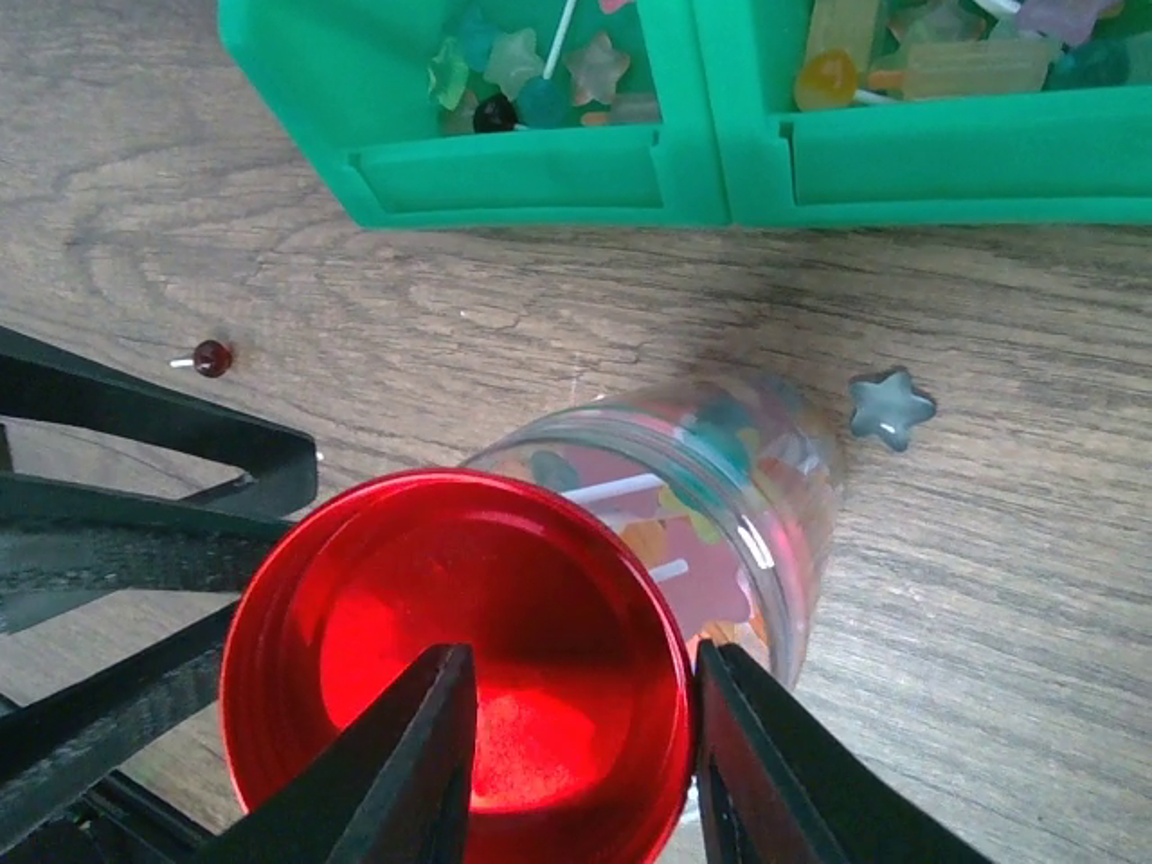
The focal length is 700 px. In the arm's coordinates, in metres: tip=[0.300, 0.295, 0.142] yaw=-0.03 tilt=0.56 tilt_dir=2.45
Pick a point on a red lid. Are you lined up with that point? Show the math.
Red lid: at (422, 558)
Spot straight below the gripper: (586, 683)
Offset right in the picture ~ -0.023 m
Offset up in the picture ~ 0.015 m
Picture right, in the arm's axes = (cos(yaw), sin(yaw)) = (cos(-0.03), sin(-0.03)) = (1.000, -0.030)
Picture up, in the arm's axes = (-sin(yaw), cos(yaw)) = (0.030, 1.000)
Move = offset right * picture right + offset up * picture up = -0.023 * (1.000, -0.030) + 0.015 * (0.030, 1.000) = (-0.023, 0.016) m
New position = tip + move = (0.300, 0.295) + (-0.023, 0.016) = (0.277, 0.311) m
Distance to move = sqrt((-0.023)**2 + 0.016**2) = 0.028 m
Lined up (within 0.02 m)? 0.028 >= 0.02, so no
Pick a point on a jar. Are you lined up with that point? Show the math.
Jar: at (710, 472)
Spot straight below the gripper: (586, 683)
Offset right in the picture ~ 0.008 m
Offset up in the picture ~ 0.025 m
Picture right, in the arm's axes = (cos(yaw), sin(yaw)) = (cos(-0.03), sin(-0.03)) = (1.000, -0.030)
Picture up, in the arm's axes = (-sin(yaw), cos(yaw)) = (0.030, 1.000)
Move = offset right * picture right + offset up * picture up = 0.008 * (1.000, -0.030) + 0.025 * (0.030, 1.000) = (0.009, 0.025) m
New position = tip + move = (0.300, 0.295) + (0.009, 0.025) = (0.309, 0.320) m
Distance to move = sqrt(0.009**2 + 0.025**2) = 0.027 m
Lined up (within 0.02 m)? 0.027 >= 0.02, so no
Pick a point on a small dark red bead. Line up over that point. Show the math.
Small dark red bead: at (213, 355)
Spot straight below the gripper: (586, 683)
Offset right in the picture ~ -0.229 m
Offset up in the picture ~ 0.044 m
Picture right, in the arm's axes = (cos(yaw), sin(yaw)) = (cos(-0.03), sin(-0.03)) = (1.000, -0.030)
Picture up, in the arm's axes = (-sin(yaw), cos(yaw)) = (0.030, 1.000)
Move = offset right * picture right + offset up * picture up = -0.229 * (1.000, -0.030) + 0.044 * (0.030, 1.000) = (-0.228, 0.051) m
New position = tip + move = (0.300, 0.295) + (-0.228, 0.051) = (0.072, 0.346) m
Distance to move = sqrt((-0.228)**2 + 0.051**2) = 0.234 m
Lined up to begin with (within 0.02 m)? 0.234 >= 0.02, so no
